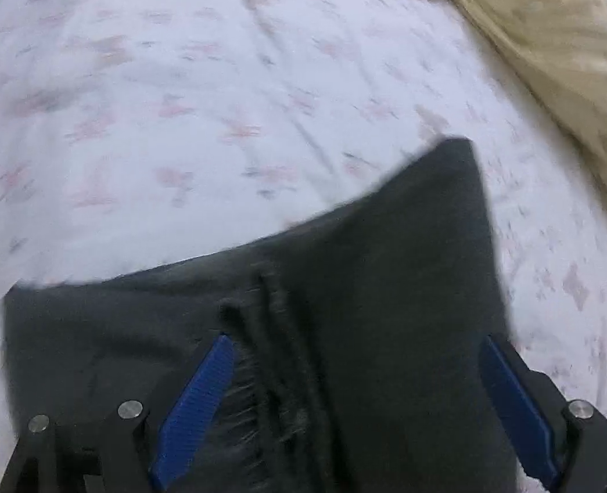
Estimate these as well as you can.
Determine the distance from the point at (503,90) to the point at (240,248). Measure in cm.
54.4 cm
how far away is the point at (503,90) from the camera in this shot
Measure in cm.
52.6 cm
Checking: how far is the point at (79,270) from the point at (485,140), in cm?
53.3 cm
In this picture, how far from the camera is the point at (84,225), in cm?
29.3 cm
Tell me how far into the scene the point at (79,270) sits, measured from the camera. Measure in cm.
27.9 cm
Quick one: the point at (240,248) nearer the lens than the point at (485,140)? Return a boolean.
true
